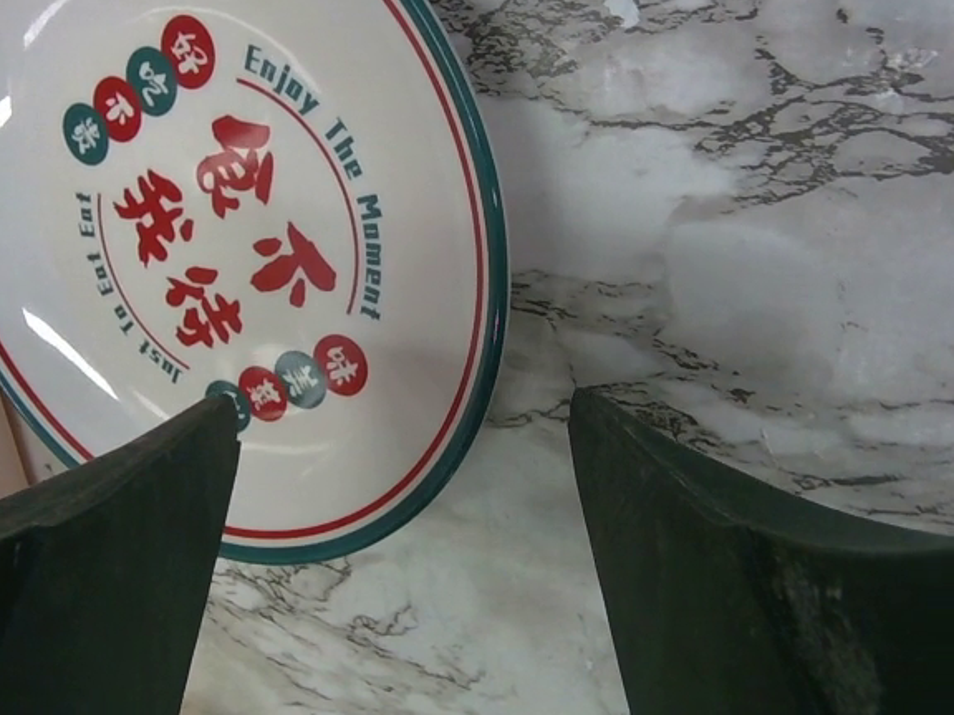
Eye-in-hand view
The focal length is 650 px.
How far is the plate at pixel x=209, y=202 from where the fingertips are? Give it in inches.
=> ~3.5 inches.
